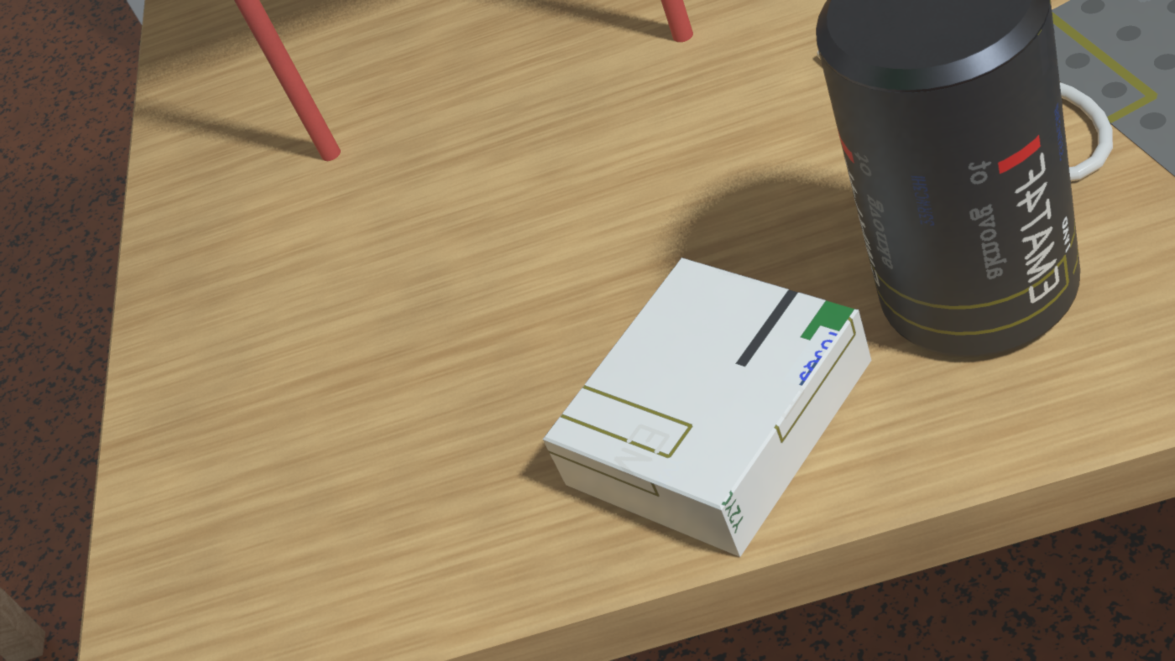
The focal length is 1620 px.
Estimate how far from the lens the box at (710, 403) is. [centimetres] No need to be exact.
Maybe 51cm.

How far off is the can at (956, 165) from whoever took this picture (centimetres)? No need to be exact.
Its depth is about 46cm.

Give the depth of the point at (833, 550) relative to the camera. [centimetres] No need to be exact.
Estimated at 50cm.

